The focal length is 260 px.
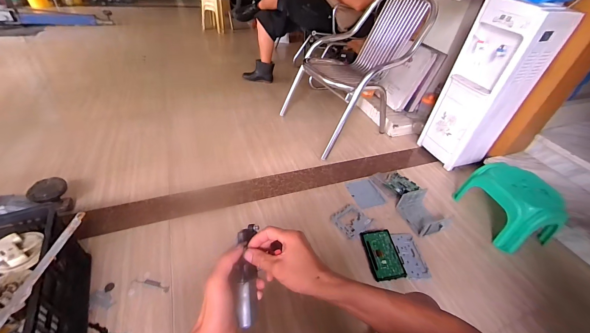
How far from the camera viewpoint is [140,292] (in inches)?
34.41

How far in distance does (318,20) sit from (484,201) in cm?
142.9

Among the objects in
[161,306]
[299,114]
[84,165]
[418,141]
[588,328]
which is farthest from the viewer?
[299,114]

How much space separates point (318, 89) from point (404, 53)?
2.330ft

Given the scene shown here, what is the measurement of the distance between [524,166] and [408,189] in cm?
70.9

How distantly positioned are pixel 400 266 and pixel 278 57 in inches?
87.69

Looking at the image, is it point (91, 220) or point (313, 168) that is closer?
point (91, 220)

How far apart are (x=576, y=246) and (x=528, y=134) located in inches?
20.27

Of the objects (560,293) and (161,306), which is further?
(560,293)

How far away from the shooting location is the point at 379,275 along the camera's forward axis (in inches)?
38.21

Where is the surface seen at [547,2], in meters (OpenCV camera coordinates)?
(0.865, -0.559, 0.906)

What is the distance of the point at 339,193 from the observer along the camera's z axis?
126.2cm

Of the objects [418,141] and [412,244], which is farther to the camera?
[418,141]

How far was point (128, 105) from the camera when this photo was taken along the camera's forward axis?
1761 mm

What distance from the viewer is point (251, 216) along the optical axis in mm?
1148

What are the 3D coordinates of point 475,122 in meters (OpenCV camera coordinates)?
(0.829, -0.200, 1.218)

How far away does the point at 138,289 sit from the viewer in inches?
34.67

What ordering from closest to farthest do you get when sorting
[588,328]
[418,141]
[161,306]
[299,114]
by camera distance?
[161,306] → [588,328] → [418,141] → [299,114]

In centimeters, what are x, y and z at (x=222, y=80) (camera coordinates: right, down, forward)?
(-56.9, -67.3, 208.7)

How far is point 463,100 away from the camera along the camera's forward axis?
1.234 meters

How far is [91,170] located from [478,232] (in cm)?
186.1

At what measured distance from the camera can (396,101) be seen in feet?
5.364

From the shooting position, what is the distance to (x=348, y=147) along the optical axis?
1545mm
